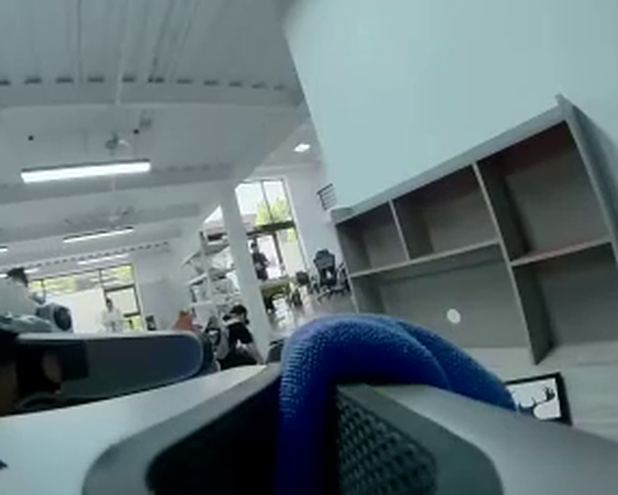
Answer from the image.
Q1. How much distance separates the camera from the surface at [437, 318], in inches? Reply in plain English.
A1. Relative to the camera, the surface at [437, 318] sits at a depth of 34.0 inches.

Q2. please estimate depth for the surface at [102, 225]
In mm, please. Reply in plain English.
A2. In this image, the depth of the surface at [102, 225] is roughly 2889 millimetres.

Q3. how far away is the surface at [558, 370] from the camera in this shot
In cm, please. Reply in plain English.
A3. Measured from the camera, the surface at [558, 370] is 55.8 centimetres away.

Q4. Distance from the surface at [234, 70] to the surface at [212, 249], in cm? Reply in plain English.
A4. A straight line from the surface at [212, 249] to the surface at [234, 70] would be 190.9 centimetres long.

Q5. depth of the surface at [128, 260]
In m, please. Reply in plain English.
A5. The surface at [128, 260] is at a depth of 3.307 metres.

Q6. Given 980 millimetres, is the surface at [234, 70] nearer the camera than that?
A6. No

